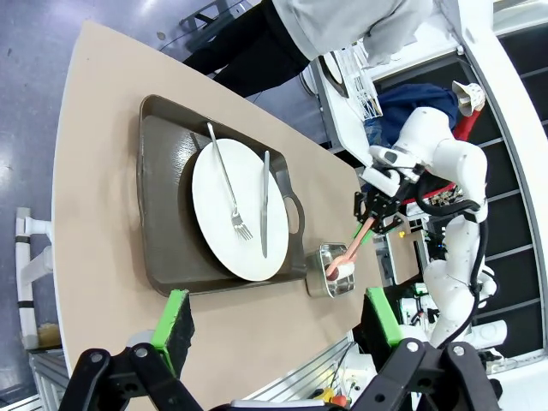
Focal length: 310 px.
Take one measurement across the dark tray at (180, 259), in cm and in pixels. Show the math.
Actual size ~ 28.0 cm
Opposite edges: (212, 120), (229, 289)
Size in pixels = sqrt((229 - 212)**2 + (289 - 120)**2) = 170 px
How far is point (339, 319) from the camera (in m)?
0.78
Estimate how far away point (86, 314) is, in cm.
27.8
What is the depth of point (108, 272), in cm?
31.9
